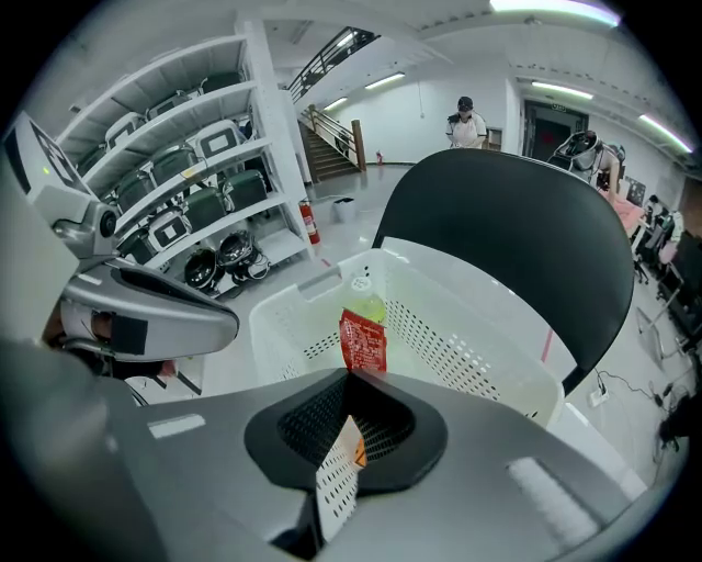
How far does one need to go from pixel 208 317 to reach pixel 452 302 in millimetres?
247

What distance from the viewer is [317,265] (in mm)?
1422

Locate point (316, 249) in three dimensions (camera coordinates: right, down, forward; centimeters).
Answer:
(-34.9, -36.0, 160.2)

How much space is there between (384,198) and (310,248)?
4.928 feet

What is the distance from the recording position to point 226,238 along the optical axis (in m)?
1.179

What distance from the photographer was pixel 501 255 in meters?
0.185

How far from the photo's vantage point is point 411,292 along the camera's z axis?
26.8 cm

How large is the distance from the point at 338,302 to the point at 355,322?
7.75 inches

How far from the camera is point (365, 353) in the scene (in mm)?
117

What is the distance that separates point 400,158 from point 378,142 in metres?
0.915

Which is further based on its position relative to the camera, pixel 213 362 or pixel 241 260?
pixel 241 260

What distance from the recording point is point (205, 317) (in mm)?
76

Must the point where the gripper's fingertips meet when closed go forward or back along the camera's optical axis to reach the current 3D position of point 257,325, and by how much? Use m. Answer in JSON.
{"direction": "forward", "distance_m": 0.116}

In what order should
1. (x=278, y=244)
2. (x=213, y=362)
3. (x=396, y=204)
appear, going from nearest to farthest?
1. (x=396, y=204)
2. (x=213, y=362)
3. (x=278, y=244)

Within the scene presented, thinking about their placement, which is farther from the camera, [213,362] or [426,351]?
[213,362]

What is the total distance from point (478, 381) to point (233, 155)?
4.693 feet

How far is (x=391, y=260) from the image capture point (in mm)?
284

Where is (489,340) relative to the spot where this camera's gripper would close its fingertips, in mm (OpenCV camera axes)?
(175, 14, 56)

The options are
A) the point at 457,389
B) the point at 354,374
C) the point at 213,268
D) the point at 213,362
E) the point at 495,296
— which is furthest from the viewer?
the point at 213,268

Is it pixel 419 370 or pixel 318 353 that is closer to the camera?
pixel 419 370

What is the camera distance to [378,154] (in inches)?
163.11

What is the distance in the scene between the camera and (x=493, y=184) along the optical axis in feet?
0.563

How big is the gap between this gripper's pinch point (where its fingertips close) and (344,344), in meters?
0.015

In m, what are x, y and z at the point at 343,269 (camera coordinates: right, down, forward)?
(-0.014, -0.029, 0.288)

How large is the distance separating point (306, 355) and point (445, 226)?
1.237ft

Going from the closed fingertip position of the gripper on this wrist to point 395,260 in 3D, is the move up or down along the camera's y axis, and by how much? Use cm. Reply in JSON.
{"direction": "up", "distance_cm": 9.6}

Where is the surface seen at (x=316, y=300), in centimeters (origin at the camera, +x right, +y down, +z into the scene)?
(-6.3, 2.5, 29.0)
